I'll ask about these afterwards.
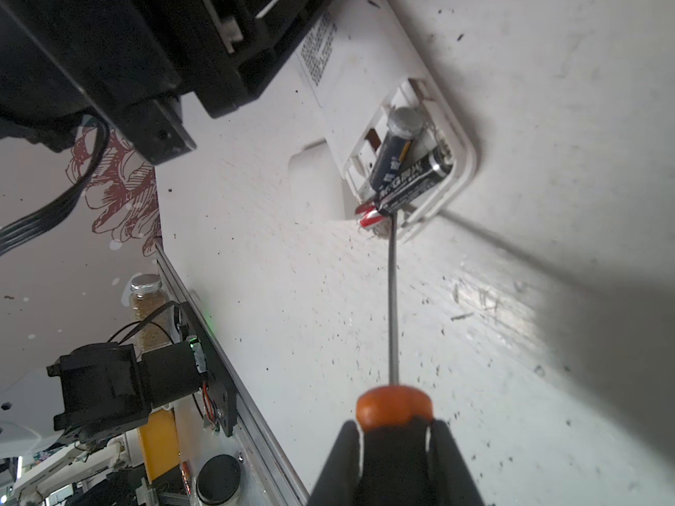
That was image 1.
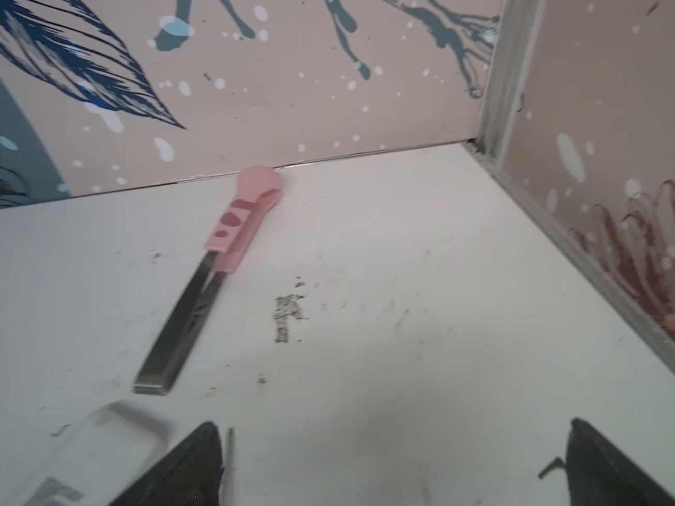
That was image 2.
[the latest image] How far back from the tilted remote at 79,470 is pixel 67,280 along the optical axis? 13 centimeters
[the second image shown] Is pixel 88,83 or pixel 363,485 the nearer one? pixel 363,485
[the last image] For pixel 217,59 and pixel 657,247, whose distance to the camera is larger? pixel 217,59
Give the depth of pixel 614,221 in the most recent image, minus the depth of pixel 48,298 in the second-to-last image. -34 centimeters
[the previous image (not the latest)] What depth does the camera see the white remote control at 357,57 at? 12 centimeters
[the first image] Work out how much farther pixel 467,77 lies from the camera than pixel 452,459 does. 4 centimeters
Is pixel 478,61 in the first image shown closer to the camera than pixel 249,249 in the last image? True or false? true
